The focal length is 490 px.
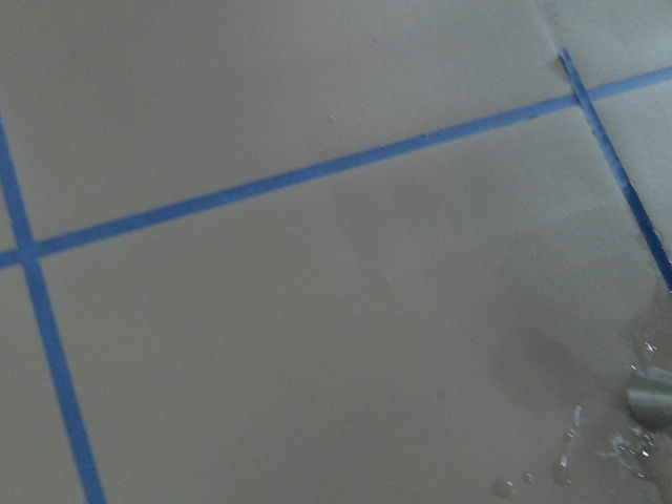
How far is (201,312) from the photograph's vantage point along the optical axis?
299mm

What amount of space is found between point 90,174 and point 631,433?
1.274 feet

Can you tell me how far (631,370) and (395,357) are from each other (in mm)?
165

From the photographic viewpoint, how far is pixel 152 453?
0.916 feet

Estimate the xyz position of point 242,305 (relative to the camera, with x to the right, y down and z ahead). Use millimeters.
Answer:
(-59, 31, 304)

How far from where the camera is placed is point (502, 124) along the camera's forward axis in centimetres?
35.7

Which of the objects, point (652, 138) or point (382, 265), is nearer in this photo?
point (382, 265)

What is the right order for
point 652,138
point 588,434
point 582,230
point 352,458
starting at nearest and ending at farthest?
point 352,458 → point 588,434 → point 582,230 → point 652,138

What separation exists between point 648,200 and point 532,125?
4.02 inches

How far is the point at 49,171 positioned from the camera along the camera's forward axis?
0.998 ft

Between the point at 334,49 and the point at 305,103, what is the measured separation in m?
0.05

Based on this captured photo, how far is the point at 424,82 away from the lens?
356 mm

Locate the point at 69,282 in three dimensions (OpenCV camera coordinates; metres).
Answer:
(-0.160, 0.017, 0.292)

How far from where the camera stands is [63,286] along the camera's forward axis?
0.29 meters

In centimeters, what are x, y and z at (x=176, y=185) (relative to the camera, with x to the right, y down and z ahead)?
(-10.3, -4.5, 31.4)

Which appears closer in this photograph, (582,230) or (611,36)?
(582,230)

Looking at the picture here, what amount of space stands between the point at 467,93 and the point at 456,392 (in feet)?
0.70

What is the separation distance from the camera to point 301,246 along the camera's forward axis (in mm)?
317

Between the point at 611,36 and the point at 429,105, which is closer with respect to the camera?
the point at 429,105

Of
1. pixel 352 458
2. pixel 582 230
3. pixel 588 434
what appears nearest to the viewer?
pixel 352 458

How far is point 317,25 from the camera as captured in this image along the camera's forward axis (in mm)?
353

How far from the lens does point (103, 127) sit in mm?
315

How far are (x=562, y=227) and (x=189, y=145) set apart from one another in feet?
0.86
